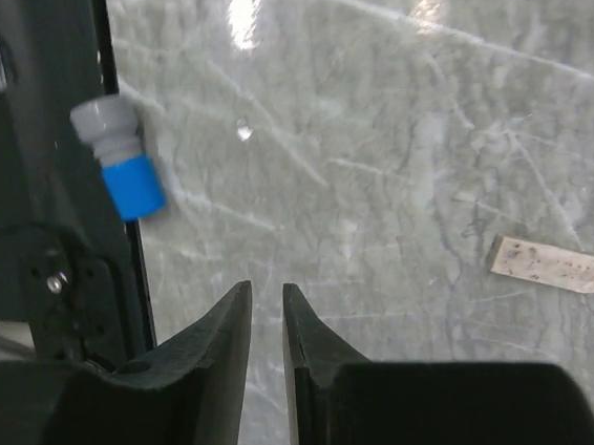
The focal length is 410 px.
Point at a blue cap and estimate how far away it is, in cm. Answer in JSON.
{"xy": [130, 179], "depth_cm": 23.0}
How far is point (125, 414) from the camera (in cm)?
4.3
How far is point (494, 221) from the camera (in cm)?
22.4
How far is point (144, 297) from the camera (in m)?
0.275
